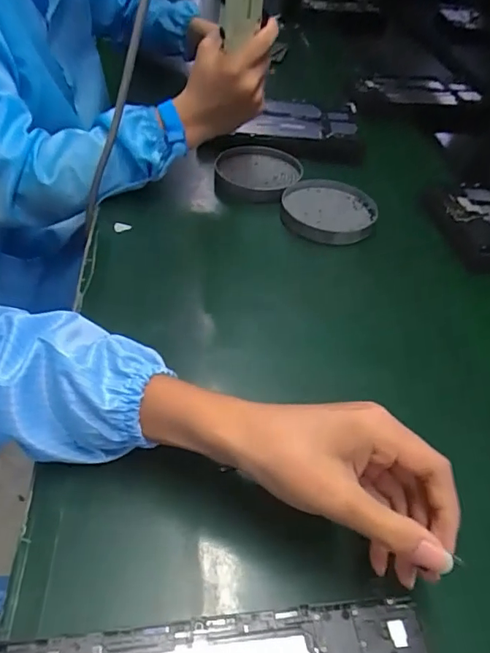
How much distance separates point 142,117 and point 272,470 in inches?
18.01

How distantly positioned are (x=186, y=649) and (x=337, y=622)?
0.080 m

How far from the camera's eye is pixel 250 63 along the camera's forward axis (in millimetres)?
544

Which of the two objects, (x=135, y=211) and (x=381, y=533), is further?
(x=135, y=211)

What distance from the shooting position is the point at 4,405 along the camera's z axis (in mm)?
307

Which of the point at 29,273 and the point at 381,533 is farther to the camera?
the point at 29,273

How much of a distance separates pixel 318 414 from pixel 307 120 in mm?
604

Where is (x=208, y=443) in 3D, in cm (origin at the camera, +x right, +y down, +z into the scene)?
(-2.2, 7.0, 29.4)

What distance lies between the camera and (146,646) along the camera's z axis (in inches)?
9.90

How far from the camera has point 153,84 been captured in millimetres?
1073

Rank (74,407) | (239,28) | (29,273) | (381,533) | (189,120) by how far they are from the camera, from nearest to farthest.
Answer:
(381,533)
(74,407)
(239,28)
(189,120)
(29,273)

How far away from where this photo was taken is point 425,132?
946 millimetres

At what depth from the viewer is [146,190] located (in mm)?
624

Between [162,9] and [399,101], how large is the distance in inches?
18.40

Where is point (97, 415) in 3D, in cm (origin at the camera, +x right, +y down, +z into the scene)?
(-9.3, 5.6, 30.9)

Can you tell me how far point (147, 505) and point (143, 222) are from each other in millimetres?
407

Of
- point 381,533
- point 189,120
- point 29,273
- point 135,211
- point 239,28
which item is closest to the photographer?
point 381,533

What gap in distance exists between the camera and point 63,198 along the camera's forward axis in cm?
57.3

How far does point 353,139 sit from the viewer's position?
0.734 metres

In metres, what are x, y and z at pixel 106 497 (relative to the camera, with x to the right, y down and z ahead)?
(-0.099, 0.122, 0.352)

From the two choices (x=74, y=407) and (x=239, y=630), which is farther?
(x=74, y=407)

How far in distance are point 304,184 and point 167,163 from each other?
0.578 feet

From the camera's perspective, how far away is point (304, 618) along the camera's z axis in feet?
0.873
